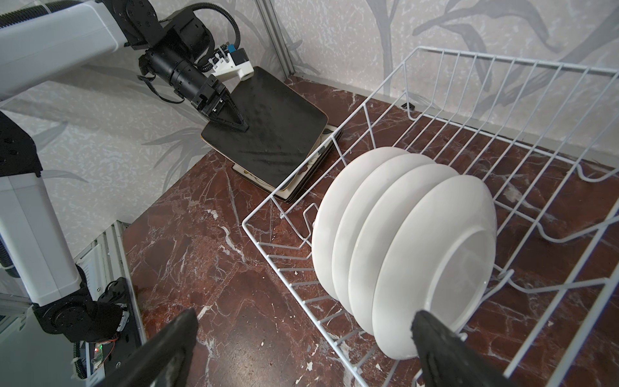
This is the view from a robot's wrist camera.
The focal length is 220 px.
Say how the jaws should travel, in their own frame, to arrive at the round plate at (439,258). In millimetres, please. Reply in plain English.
The fingertips will meet the round plate at (439,258) after a gripper-frame move of 123 mm right, 45 mm down and 84 mm forward.

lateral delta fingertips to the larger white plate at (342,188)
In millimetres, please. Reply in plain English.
The horizontal offset in the image from the tool tip to the larger white plate at (342,188) is 46 mm right.

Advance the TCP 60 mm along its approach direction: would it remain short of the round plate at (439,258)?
yes

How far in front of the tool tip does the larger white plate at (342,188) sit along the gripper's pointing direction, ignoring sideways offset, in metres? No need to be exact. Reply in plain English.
The along-axis distance from the fingertips to the larger white plate at (342,188) works out to 0.14 m.

